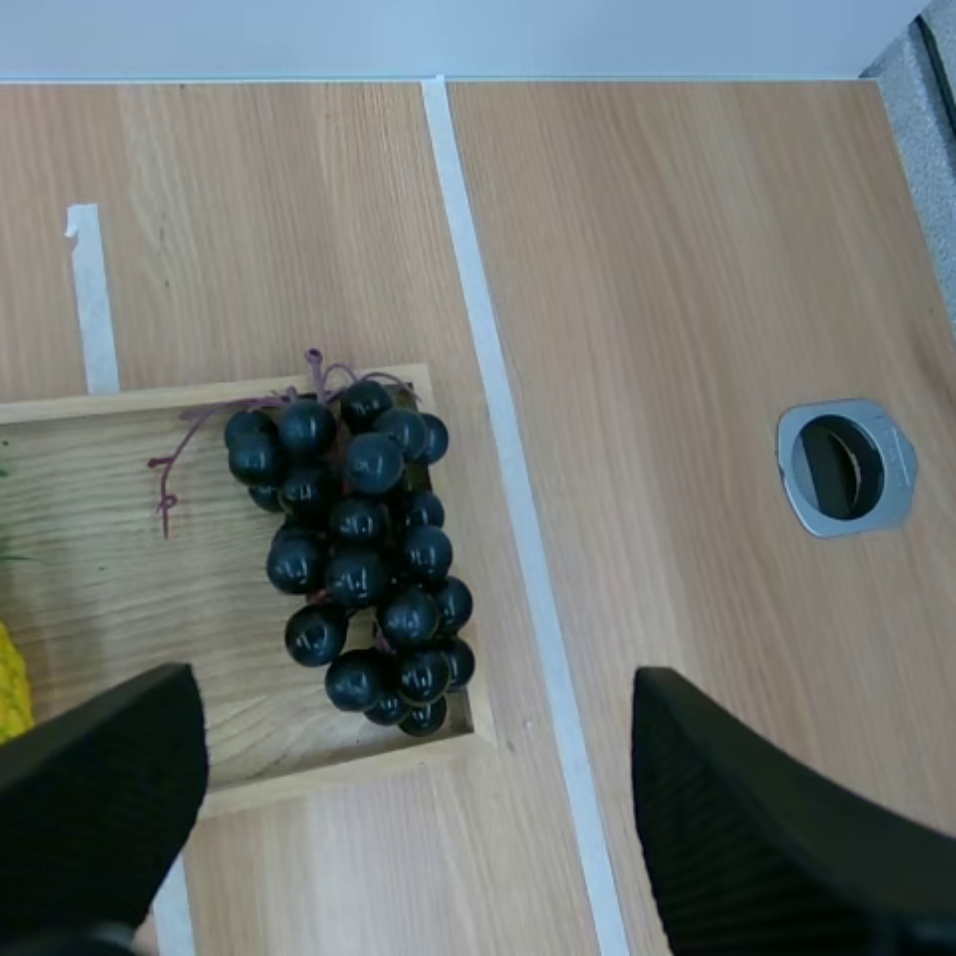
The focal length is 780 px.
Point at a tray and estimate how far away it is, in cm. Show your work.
Pixel: (112, 598)
Edge pixels: (176, 389), (272, 800)
Size in pixels = sqrt((272 - 176)**2 + (800 - 389)**2) = 422 px
Physical size ~ 16.0 cm
Distance from the camera = focal length * physical size / size in pixels = 780 * 16.0 / 422 = 29.6 cm
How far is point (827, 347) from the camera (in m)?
0.406
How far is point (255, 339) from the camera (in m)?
0.334
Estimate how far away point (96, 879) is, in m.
0.087
